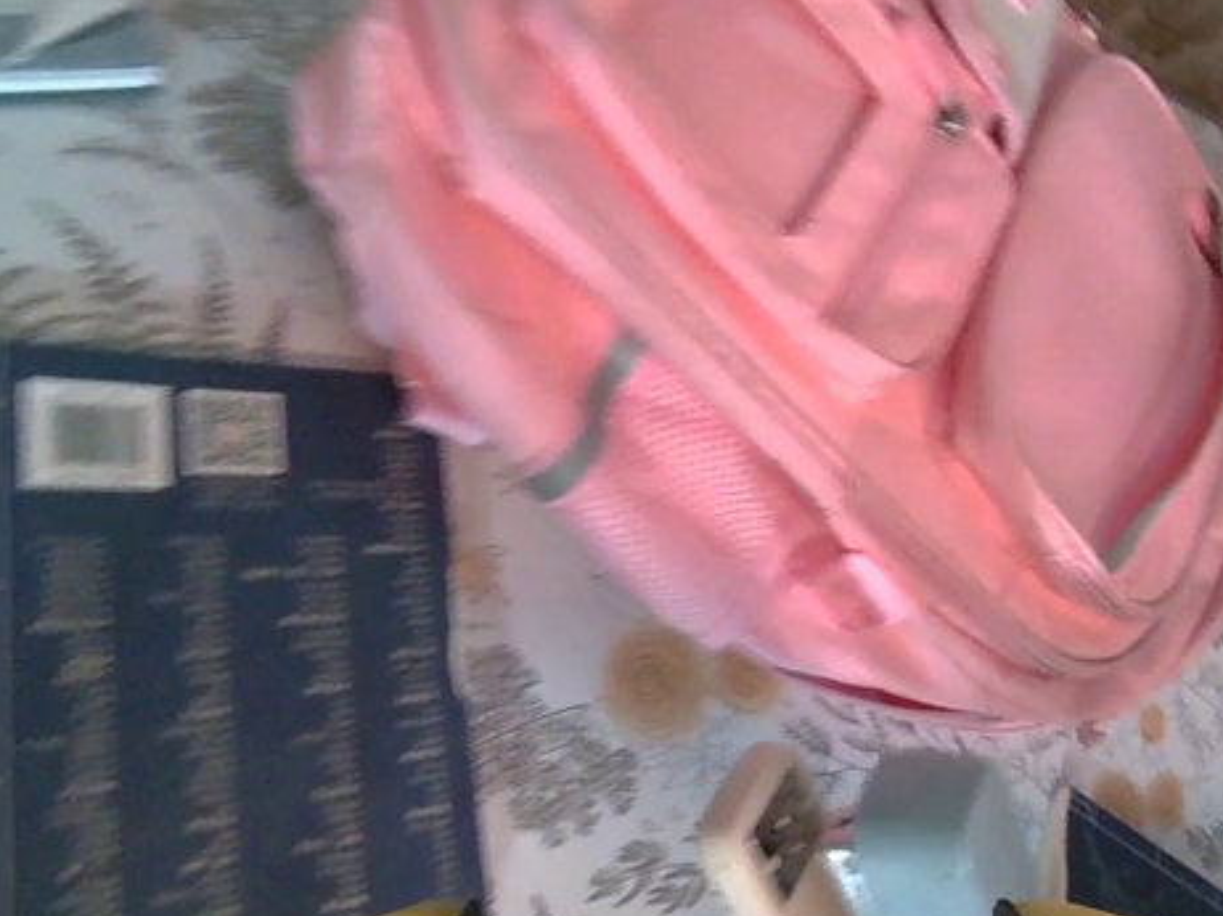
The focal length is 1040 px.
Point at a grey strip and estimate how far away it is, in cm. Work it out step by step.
Position in the image: (570, 467)
Opposite edges: (542, 499), (642, 340)
Apparent size = sqrt((642 - 542)**2 + (499 - 340)**2) = 188 px
Actual size ~ 5.4 cm
Depth = focal length * actual size / apparent size = 1040 * 5.4 / 188 = 29.9 cm
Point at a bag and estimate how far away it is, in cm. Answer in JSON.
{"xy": [829, 279], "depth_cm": 30.2}
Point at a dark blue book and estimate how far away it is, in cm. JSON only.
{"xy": [218, 777], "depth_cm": 27.9}
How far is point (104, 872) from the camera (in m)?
0.262
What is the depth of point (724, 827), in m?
0.238
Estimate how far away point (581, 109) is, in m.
0.265
